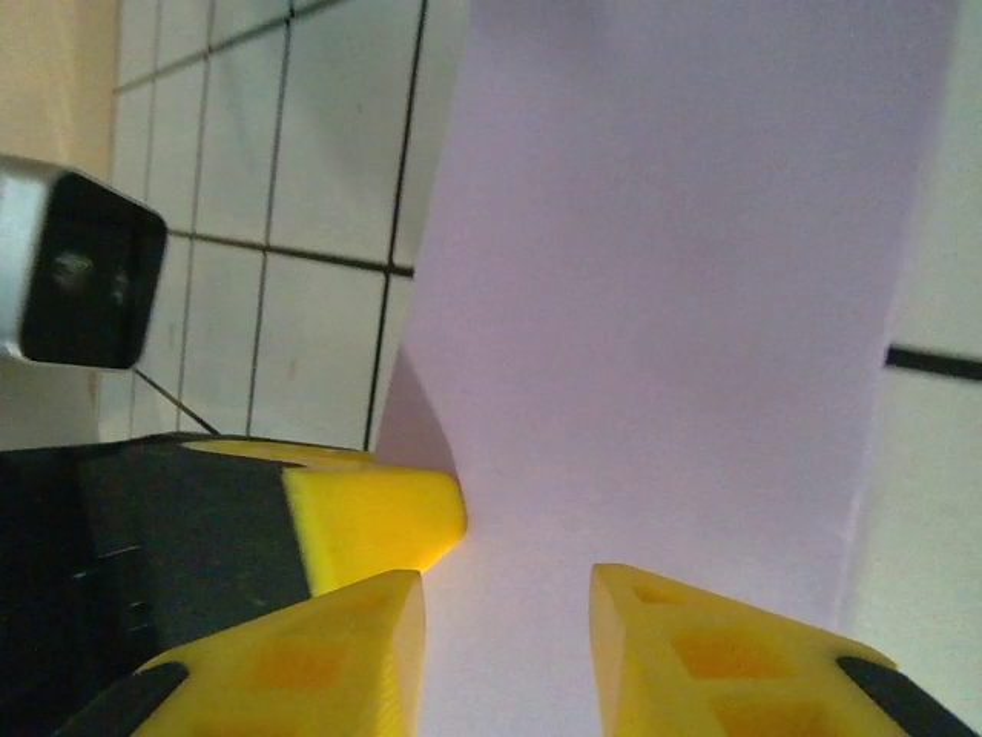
How would the gripper need to translate, in its own coordinates, for its tips to touch the sheet at (x=691, y=261) in centimetres? Digits only. Count left and up and forward as positive. [-4.1, 3.6, 5.9]
